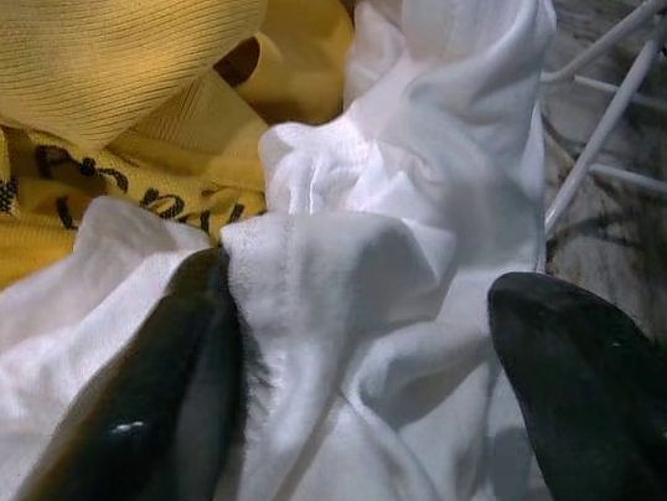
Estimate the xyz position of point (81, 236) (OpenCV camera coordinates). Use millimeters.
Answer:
(-61, -3, 123)

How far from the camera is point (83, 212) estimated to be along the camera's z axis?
128 mm

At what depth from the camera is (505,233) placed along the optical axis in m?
0.138

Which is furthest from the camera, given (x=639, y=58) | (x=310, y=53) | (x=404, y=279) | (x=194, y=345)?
(x=639, y=58)

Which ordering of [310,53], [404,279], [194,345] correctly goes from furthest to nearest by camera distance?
[310,53]
[404,279]
[194,345]

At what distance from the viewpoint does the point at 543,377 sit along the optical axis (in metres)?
0.081

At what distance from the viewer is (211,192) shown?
14.7 cm

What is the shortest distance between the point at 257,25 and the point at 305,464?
98mm

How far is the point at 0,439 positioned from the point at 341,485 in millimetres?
59

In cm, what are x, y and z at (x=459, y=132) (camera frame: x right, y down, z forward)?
(3.4, -3.2, 13.7)

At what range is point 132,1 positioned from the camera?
0.102 meters

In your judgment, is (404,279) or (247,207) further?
(247,207)

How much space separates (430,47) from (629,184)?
100.8 cm

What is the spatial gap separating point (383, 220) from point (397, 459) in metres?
0.042

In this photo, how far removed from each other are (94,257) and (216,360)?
64mm

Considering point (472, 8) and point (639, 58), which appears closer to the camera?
point (472, 8)

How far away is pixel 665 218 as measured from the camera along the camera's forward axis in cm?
95.2

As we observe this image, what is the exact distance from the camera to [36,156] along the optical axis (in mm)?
120

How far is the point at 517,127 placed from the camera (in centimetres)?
14.6

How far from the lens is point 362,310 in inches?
3.53

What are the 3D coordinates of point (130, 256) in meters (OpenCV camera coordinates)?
(-0.049, 0.001, 0.123)

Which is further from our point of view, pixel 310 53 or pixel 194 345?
pixel 310 53

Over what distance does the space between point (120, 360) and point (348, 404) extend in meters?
0.039
